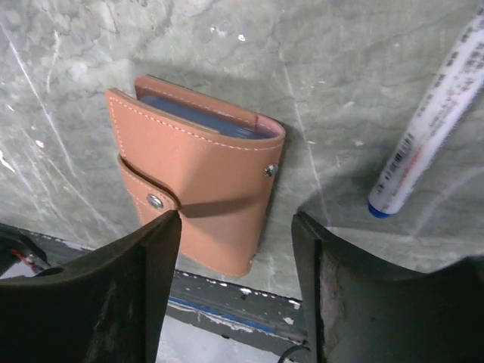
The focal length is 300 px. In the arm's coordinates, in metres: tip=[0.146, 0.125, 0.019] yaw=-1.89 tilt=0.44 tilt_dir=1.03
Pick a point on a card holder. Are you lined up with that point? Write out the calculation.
Card holder: at (187, 168)
Spot straight below the gripper: (241, 212)
Offset right in the image ~ -0.019 m
Offset up in the image ~ 0.033 m
Image right, in the arm's axes = (cos(yaw), sin(yaw)) = (cos(-1.89), sin(-1.89)) = (-0.314, -0.949)
Image up, in the arm's axes = (-sin(yaw), cos(yaw)) = (0.949, -0.314)
Move = offset right * image right + offset up * image up = -0.019 * (-0.314, -0.949) + 0.033 * (0.949, -0.314) = (0.037, 0.008) m
Goal = tip + move = (0.146, 0.125) + (0.037, 0.008) = (0.183, 0.133) m
Length of the move = sqrt(0.037**2 + 0.008**2) = 0.038 m
Lined up (within 0.02 m)? 0.038 >= 0.02, so no
